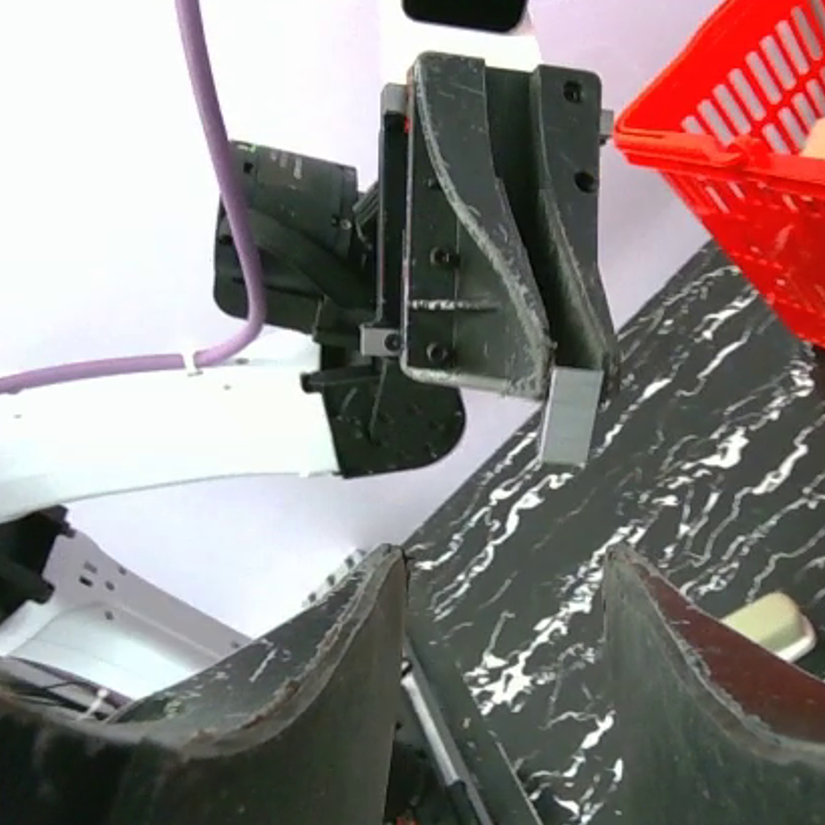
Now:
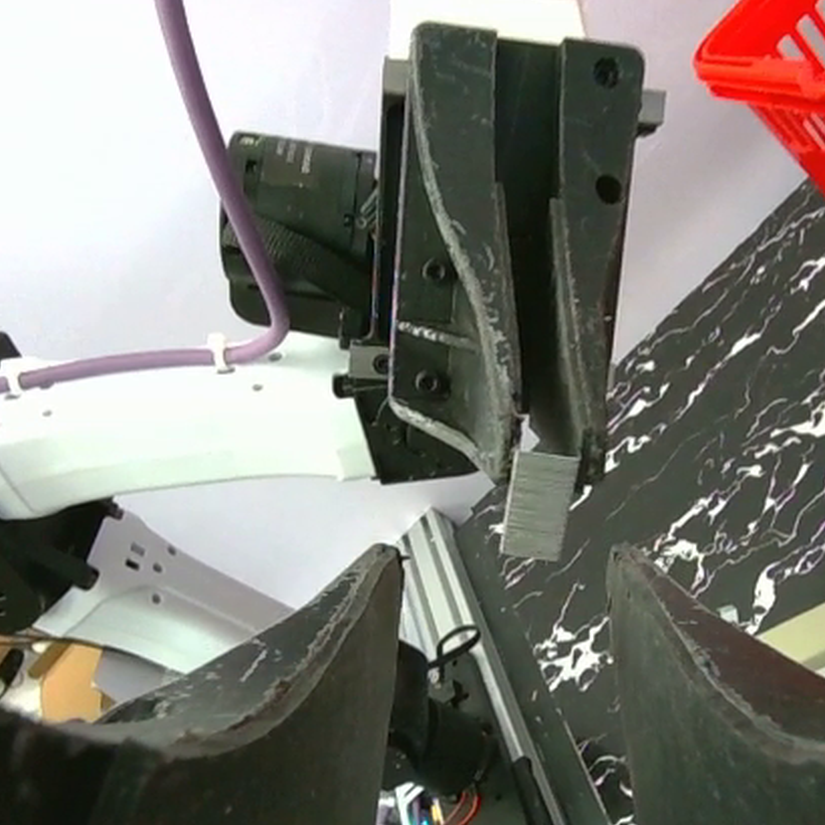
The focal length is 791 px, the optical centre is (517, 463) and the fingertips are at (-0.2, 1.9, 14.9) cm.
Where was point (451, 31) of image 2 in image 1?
[448, 58]
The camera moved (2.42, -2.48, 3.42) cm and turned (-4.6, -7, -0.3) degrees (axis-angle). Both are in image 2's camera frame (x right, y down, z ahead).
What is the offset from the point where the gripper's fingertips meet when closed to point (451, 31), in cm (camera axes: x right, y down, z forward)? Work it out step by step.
Same point in image 1: (448, 58)
Lens distortion: small
With the camera's turn undone = (448, 58) rotated by (4.6, 7, 0.3) degrees = (546, -24)
Shift in x = 546 - 451 = 95 px
Pixels from centre = 546 - 517 = 29 px
Depth = (focal length * move right - pixels from centre * move ahead) / shift = (791 * 2.42 - 29 * 3.42) / 95 = (1914.22 - 99.18) / 95 = 1815.04 / 95 = 19.1 cm
Right of the camera = (x - centre x) * depth / focal length = (451 - 517) * 19.1 / 791 = -1.6 cm
Down from the camera = (y - centre y) * depth / focal length = (31 - 463) * 19.1 / 791 = -10.4 cm
From the fingertips = (right, down, depth) - fingertips = (-1.6, -10.4, 19.1) - (-0.2, 1.9, 14.9) = (-1.4, -12.3, 4.2) cm
If I closed now, would that point be between the fingertips? no
